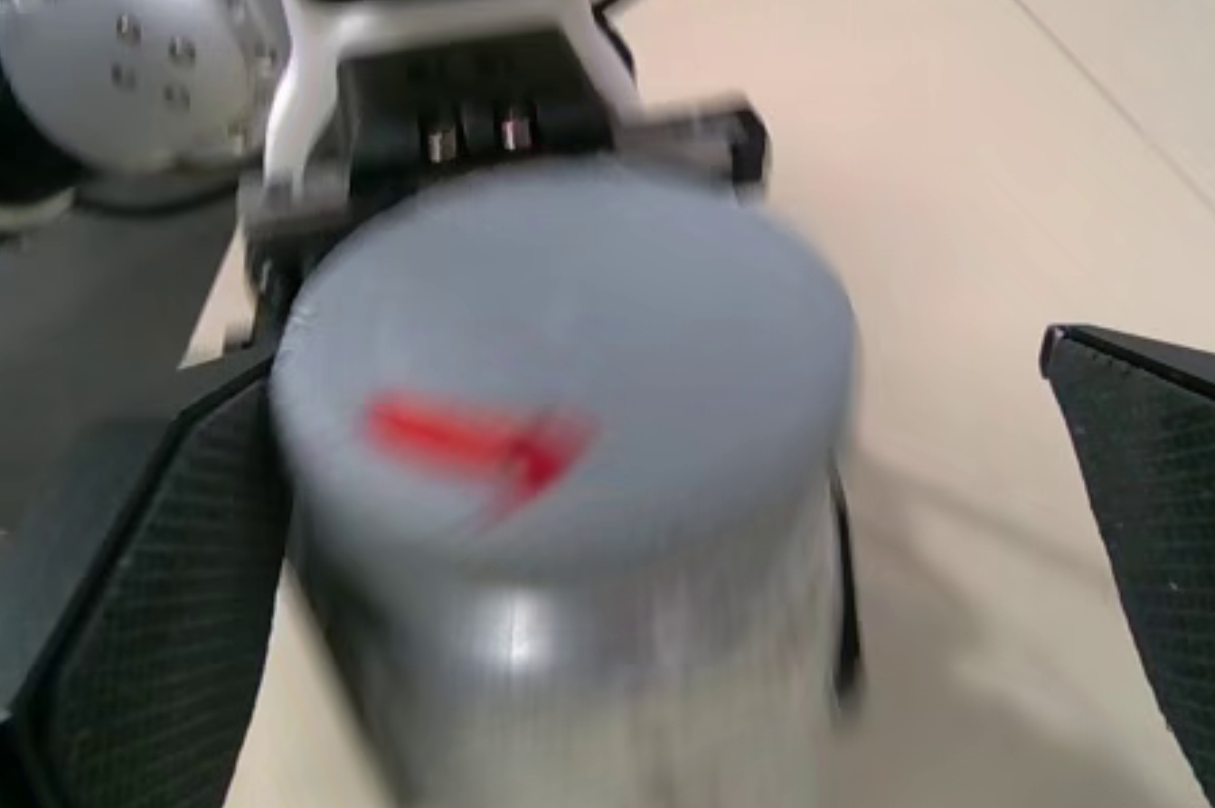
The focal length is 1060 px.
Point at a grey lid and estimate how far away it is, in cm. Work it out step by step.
Pixel: (603, 307)
Endpoints: (272, 388), (853, 352)
Apparent span = √((853 − 272)² + (388 − 352)²) = 582 px
Real span ≈ 4.8 cm
Distance = focal length × real span ÷ apparent span = 1060 × 4.8 ÷ 582 = 8.7 cm
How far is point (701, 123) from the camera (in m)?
0.163
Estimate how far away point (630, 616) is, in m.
0.076
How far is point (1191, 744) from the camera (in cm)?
7.8
